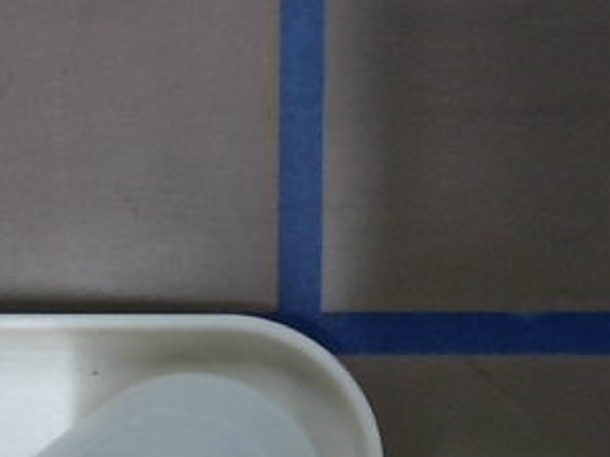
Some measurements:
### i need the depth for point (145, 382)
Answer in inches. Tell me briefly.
About 8 inches.

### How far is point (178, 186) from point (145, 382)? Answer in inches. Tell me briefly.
Approximately 2 inches.

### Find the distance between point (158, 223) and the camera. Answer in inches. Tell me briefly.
9 inches or so.

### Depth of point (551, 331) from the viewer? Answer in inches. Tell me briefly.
Looks like 9 inches.

